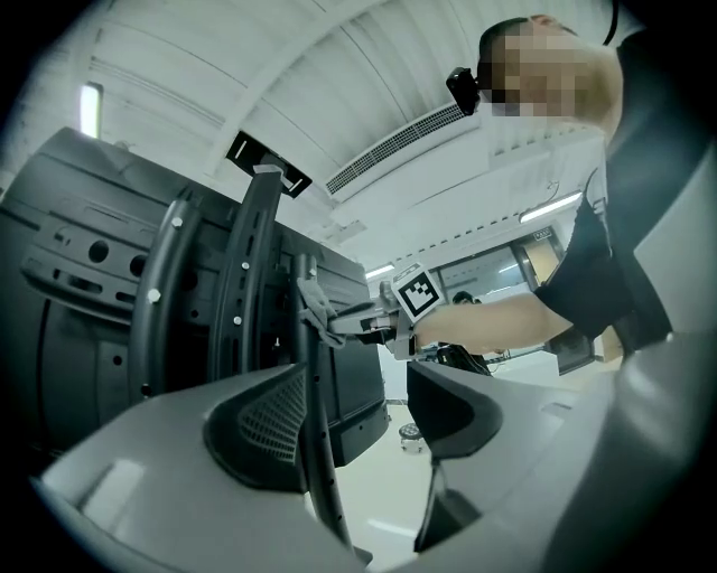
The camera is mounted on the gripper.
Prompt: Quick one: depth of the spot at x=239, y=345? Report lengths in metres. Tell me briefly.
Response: Around 0.21m.

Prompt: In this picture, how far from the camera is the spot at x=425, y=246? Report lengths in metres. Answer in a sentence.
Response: It's roughly 3.24m from the lens.

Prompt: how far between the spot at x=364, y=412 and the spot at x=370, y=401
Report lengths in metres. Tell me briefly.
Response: ~0.06m

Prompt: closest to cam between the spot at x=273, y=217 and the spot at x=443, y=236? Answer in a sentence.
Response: That's the spot at x=273, y=217.

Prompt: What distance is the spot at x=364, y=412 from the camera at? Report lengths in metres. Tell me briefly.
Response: Somewhere near 0.46m.

